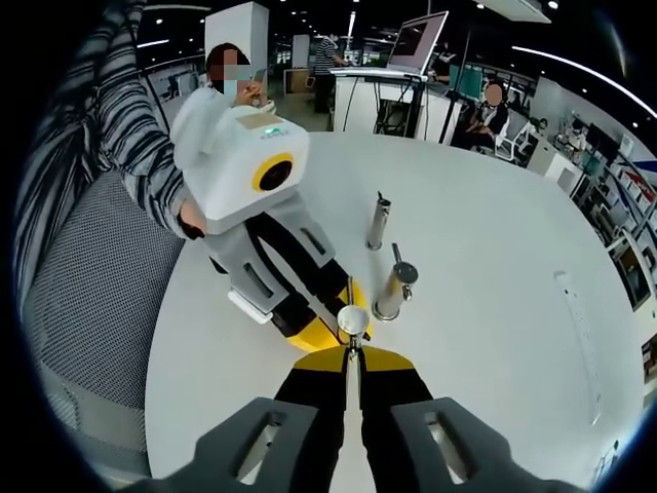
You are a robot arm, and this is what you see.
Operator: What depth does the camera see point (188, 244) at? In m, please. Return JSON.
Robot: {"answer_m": 0.233}
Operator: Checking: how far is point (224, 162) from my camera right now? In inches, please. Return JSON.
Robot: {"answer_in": 3.3}
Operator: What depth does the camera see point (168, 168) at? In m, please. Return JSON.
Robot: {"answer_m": 0.123}
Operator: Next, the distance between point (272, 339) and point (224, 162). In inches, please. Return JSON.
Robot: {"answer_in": 5.9}
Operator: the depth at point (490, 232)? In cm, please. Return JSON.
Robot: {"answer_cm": 28.5}
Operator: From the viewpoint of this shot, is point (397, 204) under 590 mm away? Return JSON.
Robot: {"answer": true}
